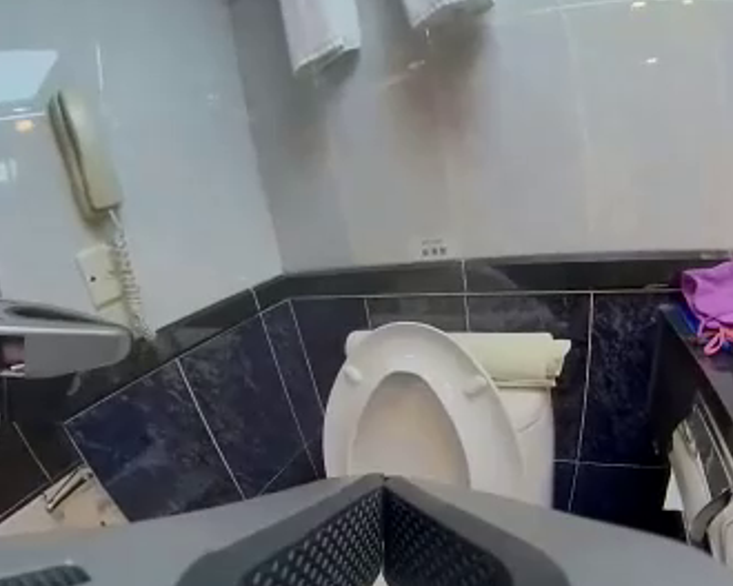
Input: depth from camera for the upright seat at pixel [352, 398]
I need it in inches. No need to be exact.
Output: 22 inches
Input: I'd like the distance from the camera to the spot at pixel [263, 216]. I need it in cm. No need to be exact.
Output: 80 centimeters
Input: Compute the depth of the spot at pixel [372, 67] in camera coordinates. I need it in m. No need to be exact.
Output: 0.57 meters
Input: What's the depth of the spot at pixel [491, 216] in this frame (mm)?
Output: 558 millimeters
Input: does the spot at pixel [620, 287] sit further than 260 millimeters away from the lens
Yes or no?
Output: yes
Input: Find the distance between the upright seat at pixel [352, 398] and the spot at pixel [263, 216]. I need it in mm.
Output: 492 millimeters
